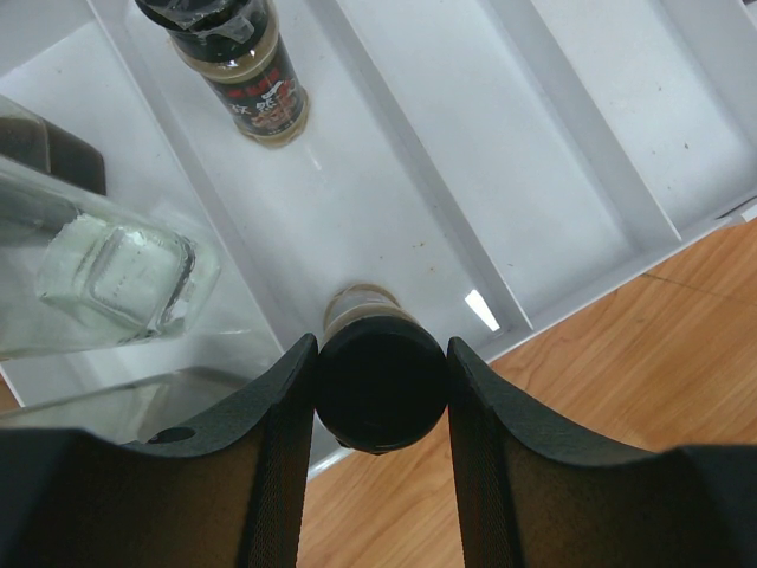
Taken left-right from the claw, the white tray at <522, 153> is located 2.8 in right.
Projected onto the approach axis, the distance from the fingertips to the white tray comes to 5.2 in.
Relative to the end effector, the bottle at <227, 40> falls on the left.
